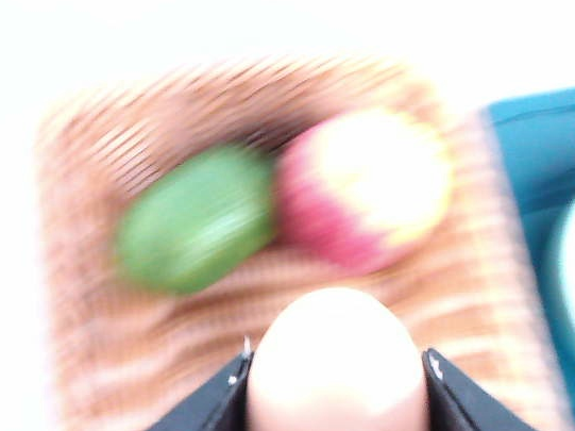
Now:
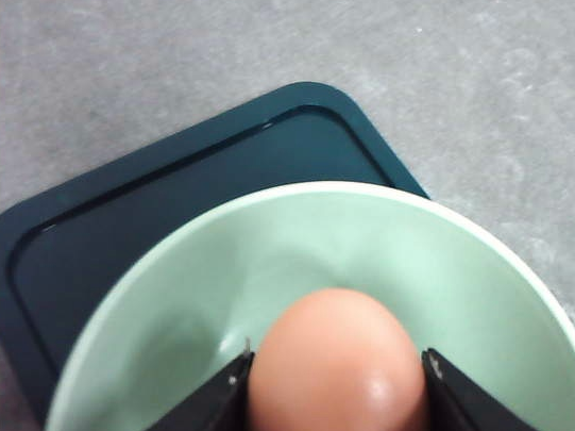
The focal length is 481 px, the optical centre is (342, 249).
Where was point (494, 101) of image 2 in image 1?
out of view
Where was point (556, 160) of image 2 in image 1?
out of view
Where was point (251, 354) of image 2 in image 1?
on the gripper
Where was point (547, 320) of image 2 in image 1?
out of view
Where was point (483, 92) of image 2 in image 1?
out of view
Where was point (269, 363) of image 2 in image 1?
moved
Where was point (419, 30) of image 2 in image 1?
out of view
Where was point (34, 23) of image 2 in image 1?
out of view
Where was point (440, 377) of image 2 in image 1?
on the gripper
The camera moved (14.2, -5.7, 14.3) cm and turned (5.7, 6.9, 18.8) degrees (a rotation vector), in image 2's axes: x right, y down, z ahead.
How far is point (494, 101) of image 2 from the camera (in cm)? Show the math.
Same point in image 1: out of view, so can't triangulate
Depth: about 24.7 cm
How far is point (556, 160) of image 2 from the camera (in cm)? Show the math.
Same point in image 1: out of view, so can't triangulate
Depth: about 23.8 cm
